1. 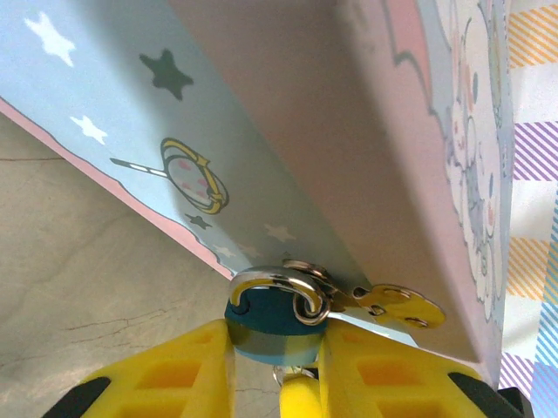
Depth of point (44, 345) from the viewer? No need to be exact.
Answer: 9 centimetres
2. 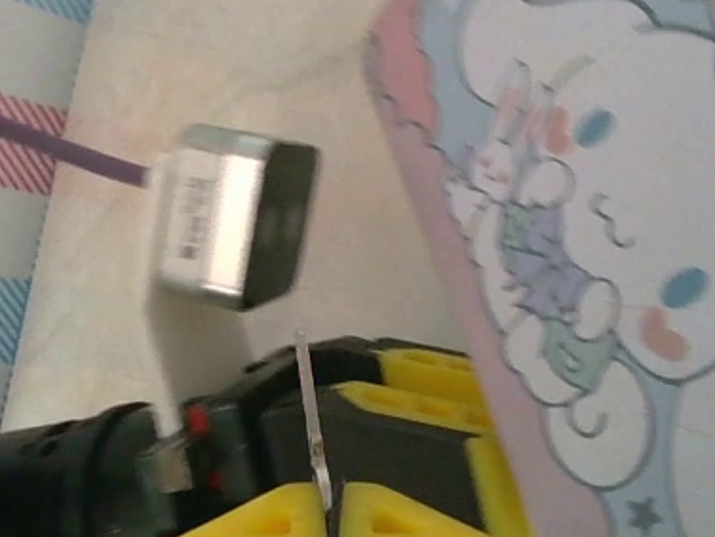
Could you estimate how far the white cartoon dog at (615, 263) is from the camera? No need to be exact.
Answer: 13 centimetres
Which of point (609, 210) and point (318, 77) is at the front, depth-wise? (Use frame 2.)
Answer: point (609, 210)
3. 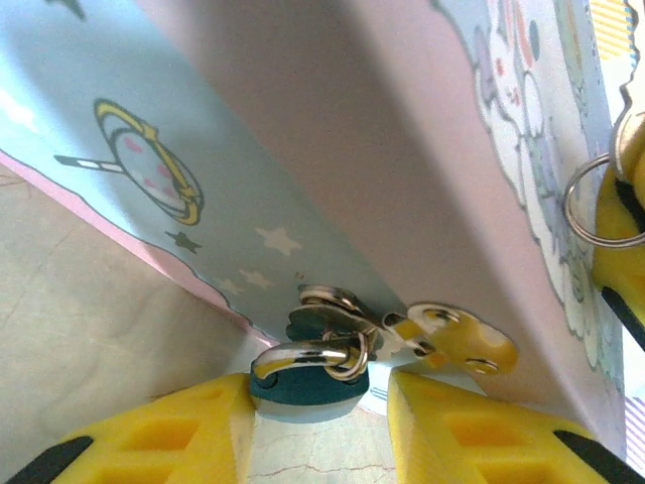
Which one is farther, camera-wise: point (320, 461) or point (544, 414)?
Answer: point (320, 461)
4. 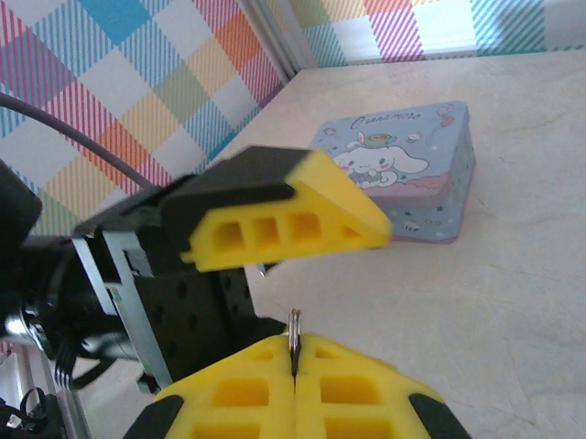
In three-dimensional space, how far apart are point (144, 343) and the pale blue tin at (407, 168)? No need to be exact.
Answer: 28 centimetres
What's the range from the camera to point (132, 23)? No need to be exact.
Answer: 63 centimetres
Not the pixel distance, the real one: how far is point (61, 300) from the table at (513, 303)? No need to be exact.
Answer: 31 centimetres
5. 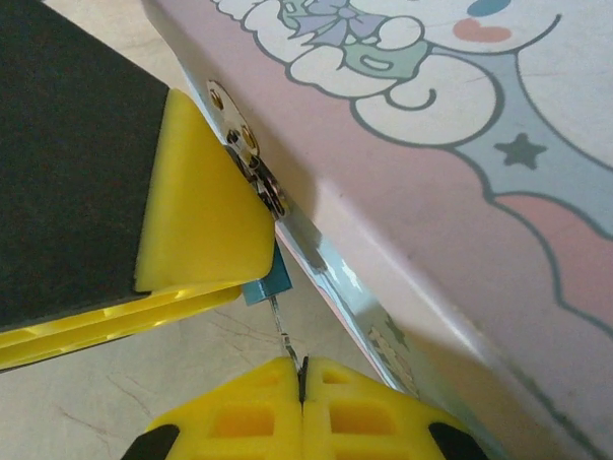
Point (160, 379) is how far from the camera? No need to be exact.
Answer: 14 centimetres
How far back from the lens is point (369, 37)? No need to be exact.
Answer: 8 centimetres
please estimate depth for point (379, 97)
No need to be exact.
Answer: 7 centimetres
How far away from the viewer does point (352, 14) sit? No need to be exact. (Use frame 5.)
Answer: 8 centimetres
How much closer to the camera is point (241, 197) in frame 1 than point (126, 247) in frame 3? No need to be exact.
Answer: 2 centimetres
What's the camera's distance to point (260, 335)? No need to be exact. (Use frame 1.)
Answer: 8 centimetres
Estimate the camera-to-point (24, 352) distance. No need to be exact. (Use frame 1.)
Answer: 9 centimetres
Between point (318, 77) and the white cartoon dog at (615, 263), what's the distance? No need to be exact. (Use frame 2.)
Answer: 25 centimetres
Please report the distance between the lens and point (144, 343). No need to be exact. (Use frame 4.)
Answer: 13 centimetres
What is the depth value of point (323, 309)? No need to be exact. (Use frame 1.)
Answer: 8 centimetres
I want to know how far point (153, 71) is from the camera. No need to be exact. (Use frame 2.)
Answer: 52 centimetres
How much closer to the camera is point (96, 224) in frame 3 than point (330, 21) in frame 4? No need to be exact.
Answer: 60 centimetres
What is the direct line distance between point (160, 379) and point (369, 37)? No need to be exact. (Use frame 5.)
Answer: 13 centimetres
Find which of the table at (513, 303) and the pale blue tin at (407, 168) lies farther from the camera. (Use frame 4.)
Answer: the pale blue tin
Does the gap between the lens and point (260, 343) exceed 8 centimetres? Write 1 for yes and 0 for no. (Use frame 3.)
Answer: 1
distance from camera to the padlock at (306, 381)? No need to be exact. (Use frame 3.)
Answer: 8 centimetres
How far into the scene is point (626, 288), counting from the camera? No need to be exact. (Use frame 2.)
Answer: 13 centimetres
